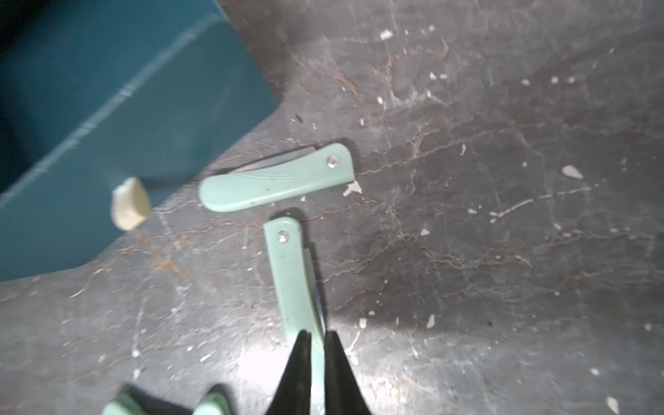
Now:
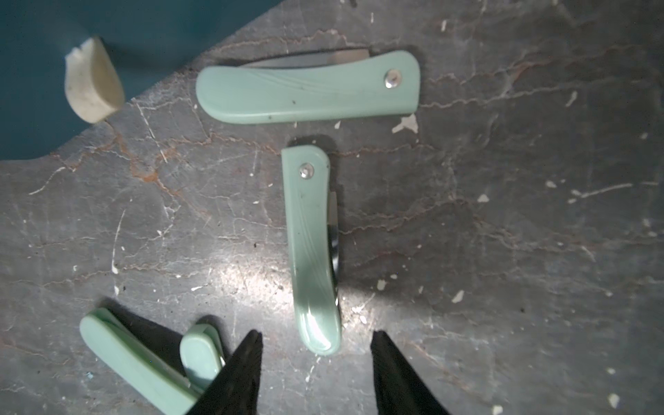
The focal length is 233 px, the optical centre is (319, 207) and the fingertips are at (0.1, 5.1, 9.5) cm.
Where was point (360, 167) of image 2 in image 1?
[325, 226]
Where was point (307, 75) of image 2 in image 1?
[274, 170]
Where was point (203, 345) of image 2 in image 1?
[213, 412]
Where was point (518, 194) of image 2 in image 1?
[450, 223]
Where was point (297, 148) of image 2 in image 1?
[274, 221]
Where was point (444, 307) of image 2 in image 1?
[422, 334]
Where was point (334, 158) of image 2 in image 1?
[305, 223]
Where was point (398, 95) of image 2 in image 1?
[339, 171]
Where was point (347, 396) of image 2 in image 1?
out of view
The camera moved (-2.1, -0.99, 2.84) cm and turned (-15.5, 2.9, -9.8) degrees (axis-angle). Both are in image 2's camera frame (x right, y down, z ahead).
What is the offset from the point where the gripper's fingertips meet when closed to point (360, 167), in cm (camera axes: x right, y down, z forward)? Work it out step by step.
In image 1: (325, 226)
Lens distortion: small
Corrected for the turn = (325, 226) rotated by (15.5, -2.9, 9.8) degrees = (315, 162)
Shift in x = 315 − 360 = -45 px
Pixels from centre = 315 − 319 = -4 px
Depth = (focal length × move right − pixels from centre × move ahead) ÷ shift = (233 × (-2.1) − (-4) × 2.84) ÷ (-45) = (-489.3 − (-11.36)) ÷ (-45) = -477.94 ÷ (-45) = 10.6 cm
Right of the camera = (x − centre x) × depth ÷ focal length = (360 − 319) × 10.6 ÷ 233 = 1.9 cm
Down from the camera = (y − centre y) × depth ÷ focal length = (167 − 207) × 10.6 ÷ 233 = -1.8 cm
Offset = (right, down, depth) − fingertips = (1.9, -1.8, 10.6) − (0.1, 5.1, 9.5) = (1.8, -6.9, 1.1) cm
If I closed now, would that point be between the fingertips? no
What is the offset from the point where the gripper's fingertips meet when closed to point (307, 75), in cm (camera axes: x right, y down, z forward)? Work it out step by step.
In image 1: (274, 170)
Lens distortion: small
Corrected for the turn = (274, 170) rotated by (15.5, -2.9, 9.8) degrees = (270, 91)
Shift in x = 270 − 307 = -37 px
Pixels from centre = 270 − 319 = -49 px
Depth = (focal length × move right − pixels from centre × move ahead) ÷ shift = (233 × (-2.1) − (-49) × 2.84) ÷ (-37) = (-489.3 − (-139.16)) ÷ (-37) = -350.14 ÷ (-37) = 9.5 cm
Right of the camera ≈ -0.5 cm
Down from the camera ≈ -5.0 cm
Offset = (right, down, depth) − fingertips = (-0.5, -5.0, 9.5) − (0.1, 5.1, 9.5) = (-0.6, -10.1, 0.0) cm
If I closed now, would that point be between the fingertips? no
